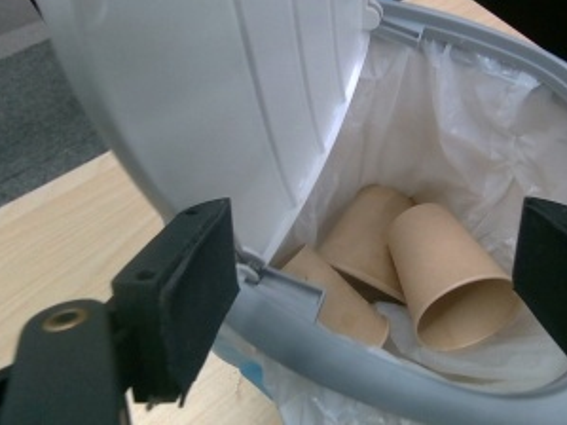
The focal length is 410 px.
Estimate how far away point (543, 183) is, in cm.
24.5
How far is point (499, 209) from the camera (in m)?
0.285
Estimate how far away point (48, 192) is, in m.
0.399
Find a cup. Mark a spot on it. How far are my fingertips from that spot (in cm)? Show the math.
Where the fingertips would meet: pixel (371, 220), depth ≈ 11.2 cm
Cup: pixel (463, 302), depth ≈ 28.8 cm
Ahead = object depth - fingertip depth = 28.8 - 11.2 = 17.6 cm
Right of the fingertips ≈ 8.2 cm
Down from the fingertips ≈ 6.8 cm
Distance = √(ahead² + right² + down²) = √(17.6² + 8.2² + 6.8²) = 20.6 cm
